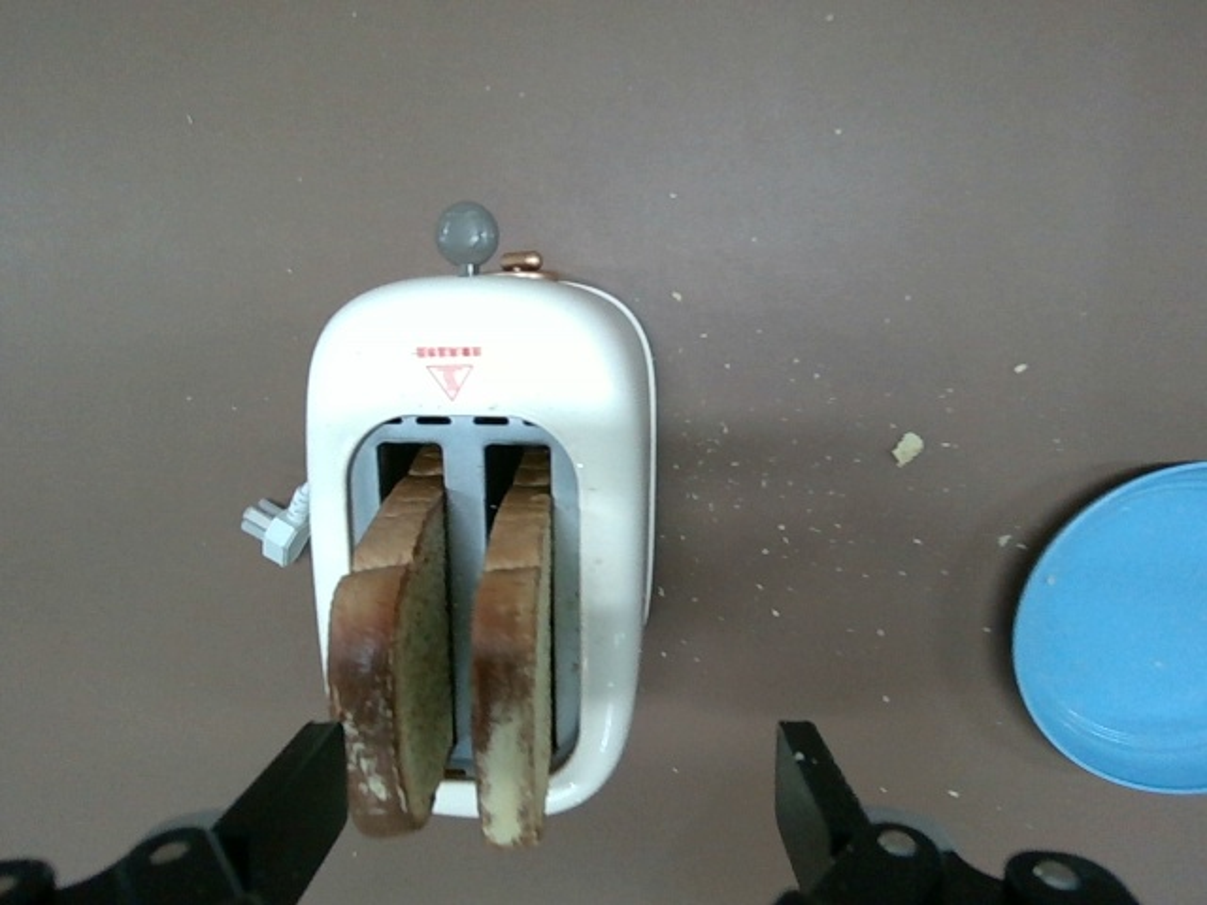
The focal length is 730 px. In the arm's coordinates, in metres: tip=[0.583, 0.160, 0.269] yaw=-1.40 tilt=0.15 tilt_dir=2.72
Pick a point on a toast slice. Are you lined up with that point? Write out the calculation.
Toast slice: pixel (513, 658)
Where the gripper would land: (608, 558)
Offset right in the picture ≈ -0.020 m
Offset up in the picture ≈ -0.004 m
Picture right, in the arm's axes = (cos(yaw), sin(yaw)) = (cos(-1.40), sin(-1.40)) = (0.170, -0.985)
Picture up, in the arm's axes = (-sin(yaw), cos(yaw)) = (0.985, 0.170)
Move = offset right × picture right + offset up × picture up = -0.020 × (0.170, -0.985) + (-0.004) × (0.985, 0.170) = (-0.007, 0.019) m
Target = tip + move = (0.583, 0.160) + (-0.007, 0.019) = (0.576, 0.179) m
Distance to move = √((-0.007)² + 0.019²) = 0.02025 m
Lined up (within 0.02 m)? 0.02025 ≥ 0.02, so no
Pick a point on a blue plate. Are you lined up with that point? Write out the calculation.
Blue plate: pixel (1113, 611)
Where the gripper would land: (608, 558)
Offset right in the picture ≈ 0.282 m
Offset up in the picture ≈ -0.087 m
Picture right, in the arm's axes = (cos(yaw), sin(yaw)) = (cos(-1.40), sin(-1.40)) = (0.170, -0.985)
Picture up, in the arm's axes = (-sin(yaw), cos(yaw)) = (0.985, 0.170)
Move = offset right × picture right + offset up × picture up = 0.282 × (0.170, -0.985) + (-0.087) × (0.985, 0.170) = (-0.038, -0.293) m
Target = tip + move = (0.583, 0.160) + (-0.038, -0.293) = (0.545, -0.133) m
Distance to move = √((-0.038)² + (-0.293)²) = 0.295 m
Lined up (within 0.02 m)? 0.295 ≥ 0.02, so no
